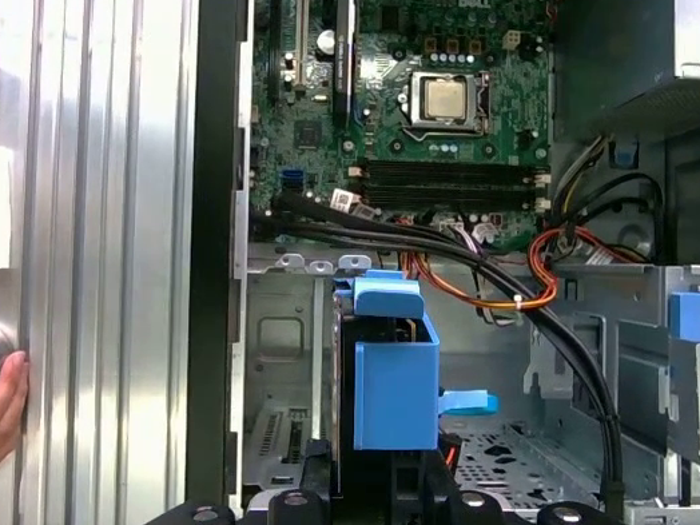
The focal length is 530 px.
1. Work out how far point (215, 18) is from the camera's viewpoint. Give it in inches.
About 10.1 inches.
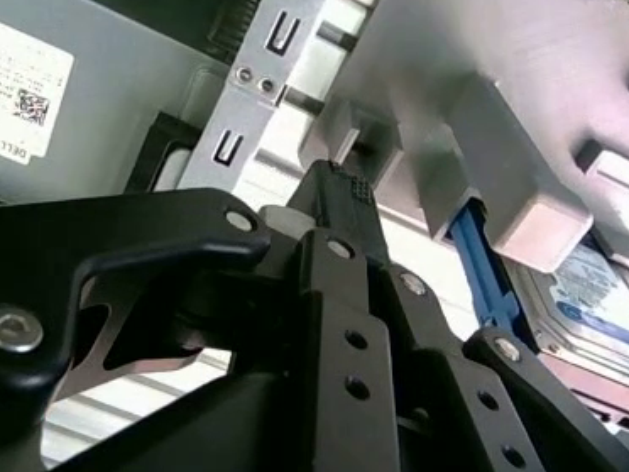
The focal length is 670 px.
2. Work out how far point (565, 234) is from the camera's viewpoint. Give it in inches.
About 9.7 inches.
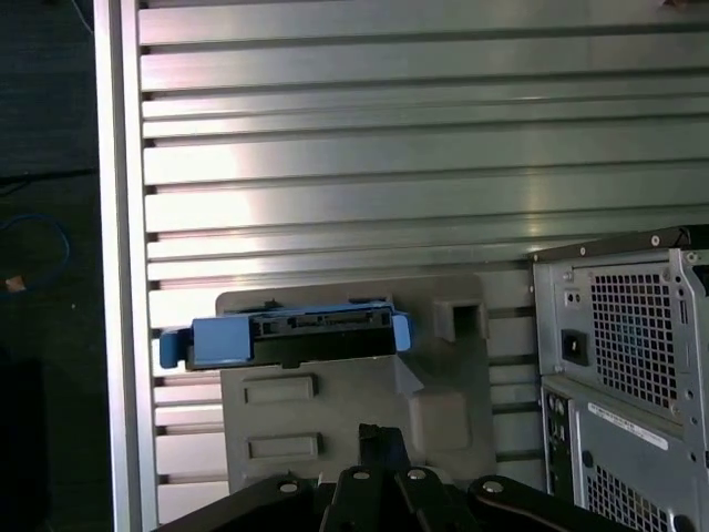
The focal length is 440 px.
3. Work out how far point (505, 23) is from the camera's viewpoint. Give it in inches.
About 14.7 inches.
